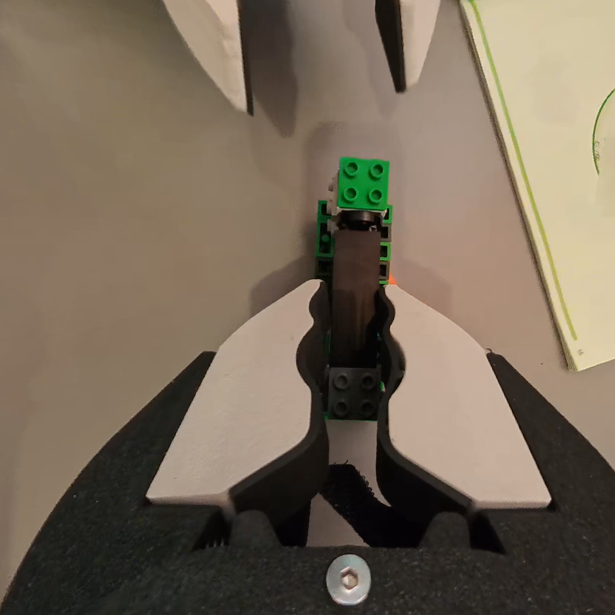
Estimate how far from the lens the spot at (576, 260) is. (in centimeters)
18.0cm
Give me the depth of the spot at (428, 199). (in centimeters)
18.7cm
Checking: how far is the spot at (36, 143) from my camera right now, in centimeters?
19.6cm
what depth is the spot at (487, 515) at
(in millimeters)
57mm
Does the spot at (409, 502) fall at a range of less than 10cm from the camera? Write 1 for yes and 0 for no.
1
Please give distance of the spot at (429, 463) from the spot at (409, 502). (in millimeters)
10mm
